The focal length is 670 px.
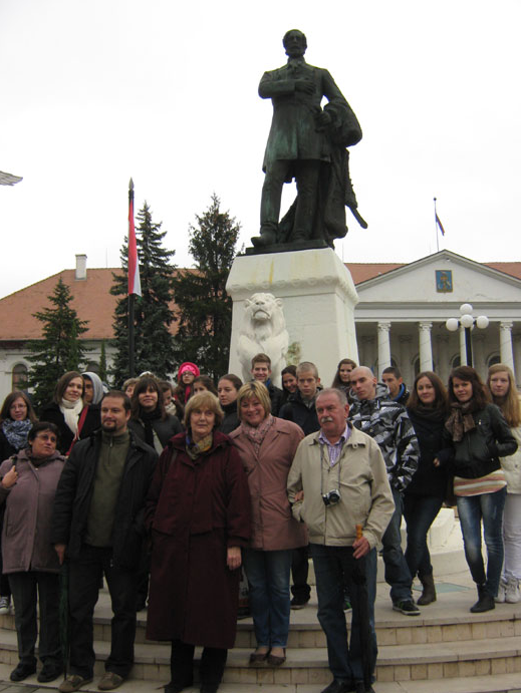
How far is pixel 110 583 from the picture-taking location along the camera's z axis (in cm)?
396

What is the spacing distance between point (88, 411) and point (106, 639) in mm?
1554

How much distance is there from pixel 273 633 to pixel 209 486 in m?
0.99

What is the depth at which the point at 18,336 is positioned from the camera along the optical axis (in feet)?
155

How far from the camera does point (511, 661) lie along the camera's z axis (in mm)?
4072

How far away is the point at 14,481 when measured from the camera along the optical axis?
4.28 metres

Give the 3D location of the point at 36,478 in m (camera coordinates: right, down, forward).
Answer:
(-1.43, 0.85, 4.27)

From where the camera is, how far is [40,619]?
4.15 m

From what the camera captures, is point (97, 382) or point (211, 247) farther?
point (211, 247)

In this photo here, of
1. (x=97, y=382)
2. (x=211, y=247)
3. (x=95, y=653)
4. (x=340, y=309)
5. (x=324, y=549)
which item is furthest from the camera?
(x=211, y=247)

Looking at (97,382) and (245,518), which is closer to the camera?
(245,518)

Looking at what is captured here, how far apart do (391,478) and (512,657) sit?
4.18 ft

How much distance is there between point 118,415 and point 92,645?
147 cm

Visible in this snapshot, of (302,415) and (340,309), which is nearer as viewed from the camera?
(302,415)

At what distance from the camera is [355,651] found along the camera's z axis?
11.9ft

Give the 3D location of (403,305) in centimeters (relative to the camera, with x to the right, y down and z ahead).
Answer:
(1058, -306, 4963)

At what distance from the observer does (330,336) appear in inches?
283

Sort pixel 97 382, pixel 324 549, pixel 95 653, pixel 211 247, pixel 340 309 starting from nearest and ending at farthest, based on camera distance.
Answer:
pixel 324 549, pixel 95 653, pixel 97 382, pixel 340 309, pixel 211 247

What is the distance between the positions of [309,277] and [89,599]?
4.31 meters

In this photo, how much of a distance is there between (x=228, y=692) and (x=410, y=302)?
47511 millimetres

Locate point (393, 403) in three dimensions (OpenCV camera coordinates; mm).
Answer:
(880, 380, 4438)

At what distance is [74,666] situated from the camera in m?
3.95

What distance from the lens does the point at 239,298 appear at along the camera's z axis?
7.68 metres
